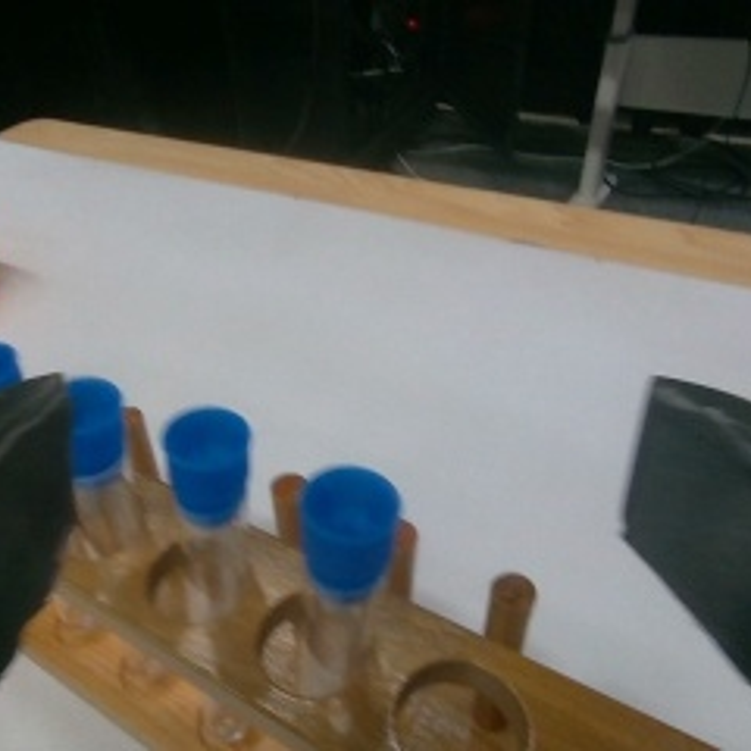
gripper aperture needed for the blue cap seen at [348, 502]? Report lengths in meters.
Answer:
0.014
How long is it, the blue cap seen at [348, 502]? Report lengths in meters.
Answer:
0.022
